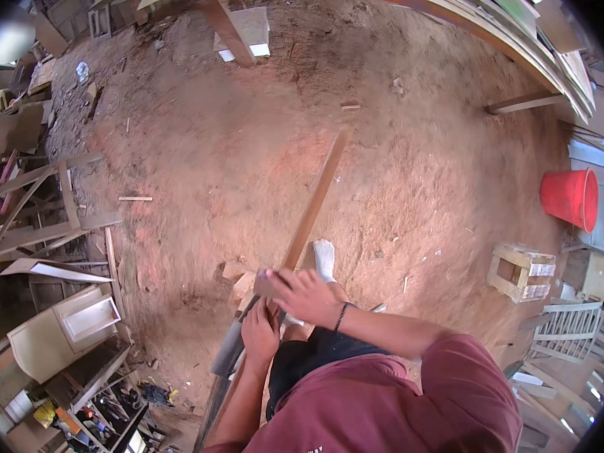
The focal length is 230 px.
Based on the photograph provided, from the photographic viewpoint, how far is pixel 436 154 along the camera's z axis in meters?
1.193

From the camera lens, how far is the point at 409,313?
136.6cm

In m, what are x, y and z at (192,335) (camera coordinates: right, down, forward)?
(-0.782, 0.778, 1.396)

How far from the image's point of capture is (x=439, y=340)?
1.116ft

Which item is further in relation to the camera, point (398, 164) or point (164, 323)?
point (164, 323)

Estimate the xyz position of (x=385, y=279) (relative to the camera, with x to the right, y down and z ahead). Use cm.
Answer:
(51.3, 32.0, 132.6)

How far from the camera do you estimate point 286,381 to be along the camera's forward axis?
56.3cm

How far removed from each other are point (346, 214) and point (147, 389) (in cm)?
230.6

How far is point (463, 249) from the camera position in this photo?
127.4cm

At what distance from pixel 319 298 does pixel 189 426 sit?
2534 mm

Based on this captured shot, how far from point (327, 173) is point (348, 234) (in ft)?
2.865

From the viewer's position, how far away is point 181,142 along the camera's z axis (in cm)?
118.9

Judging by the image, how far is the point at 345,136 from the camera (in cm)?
45.6

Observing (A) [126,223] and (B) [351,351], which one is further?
(A) [126,223]

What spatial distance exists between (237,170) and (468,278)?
166.6cm

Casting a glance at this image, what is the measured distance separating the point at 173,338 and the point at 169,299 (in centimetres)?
34.9

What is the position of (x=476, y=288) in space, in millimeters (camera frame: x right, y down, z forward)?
(1276, 436, 1294)

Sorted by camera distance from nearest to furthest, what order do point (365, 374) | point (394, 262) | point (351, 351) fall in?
point (365, 374) → point (351, 351) → point (394, 262)

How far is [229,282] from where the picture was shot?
133.8 cm

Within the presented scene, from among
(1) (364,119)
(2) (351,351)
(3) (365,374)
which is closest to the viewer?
(3) (365,374)

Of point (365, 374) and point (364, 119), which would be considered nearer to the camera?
point (365, 374)

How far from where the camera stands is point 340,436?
19.0 cm

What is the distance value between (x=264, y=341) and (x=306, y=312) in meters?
0.128
